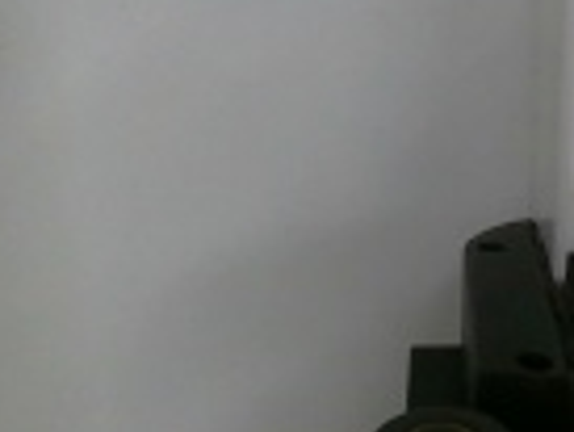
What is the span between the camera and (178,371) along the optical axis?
0.129 metres

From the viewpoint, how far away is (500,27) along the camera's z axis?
0.110m

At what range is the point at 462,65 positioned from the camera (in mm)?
112

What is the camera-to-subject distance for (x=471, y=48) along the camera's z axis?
11.1 centimetres

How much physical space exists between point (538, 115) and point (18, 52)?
6.5 centimetres

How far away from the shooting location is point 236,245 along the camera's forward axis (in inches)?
4.84

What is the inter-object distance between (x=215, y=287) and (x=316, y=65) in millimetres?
32

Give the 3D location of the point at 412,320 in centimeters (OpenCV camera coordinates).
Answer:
(1.7, 1.4, 12.1)

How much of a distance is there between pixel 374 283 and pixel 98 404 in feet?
0.140

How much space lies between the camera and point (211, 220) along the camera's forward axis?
123 mm

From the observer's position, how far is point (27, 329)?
132 mm

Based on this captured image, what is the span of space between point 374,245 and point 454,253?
10mm

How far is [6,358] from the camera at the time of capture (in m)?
0.134

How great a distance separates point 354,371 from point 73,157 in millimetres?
46

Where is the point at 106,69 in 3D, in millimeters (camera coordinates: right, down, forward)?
(-21, -18, 121)

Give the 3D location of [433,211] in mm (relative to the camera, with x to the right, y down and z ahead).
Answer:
(19, -1, 117)

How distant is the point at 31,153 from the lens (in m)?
0.125
